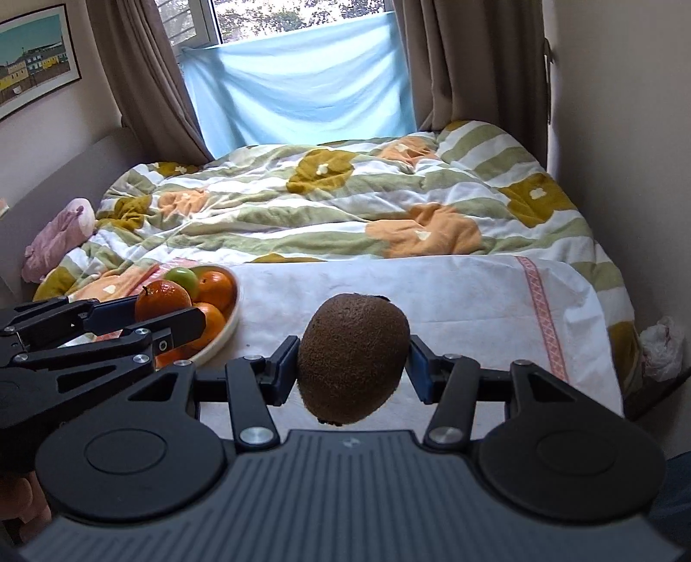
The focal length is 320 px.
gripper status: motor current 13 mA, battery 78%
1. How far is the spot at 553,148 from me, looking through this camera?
1.146 meters
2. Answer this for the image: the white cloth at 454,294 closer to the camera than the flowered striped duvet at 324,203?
yes
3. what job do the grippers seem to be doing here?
they seem to be moving fruit to or from a bowl on the bed.
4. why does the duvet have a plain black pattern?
it doesn't, it has flowers and stripes
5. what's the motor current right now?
the motor current is 13 mA.
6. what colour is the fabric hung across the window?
it's light blue.
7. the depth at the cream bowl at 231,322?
0.365 meters
